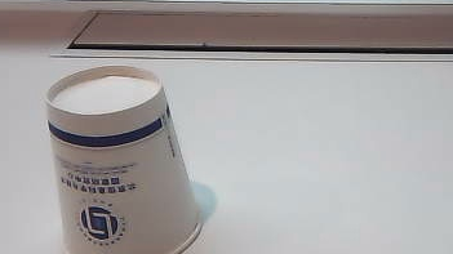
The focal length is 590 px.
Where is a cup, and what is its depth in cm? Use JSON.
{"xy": [130, 215], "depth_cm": 28.9}
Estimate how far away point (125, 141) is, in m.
0.27
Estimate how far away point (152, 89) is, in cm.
28.9
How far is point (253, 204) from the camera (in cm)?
35.2
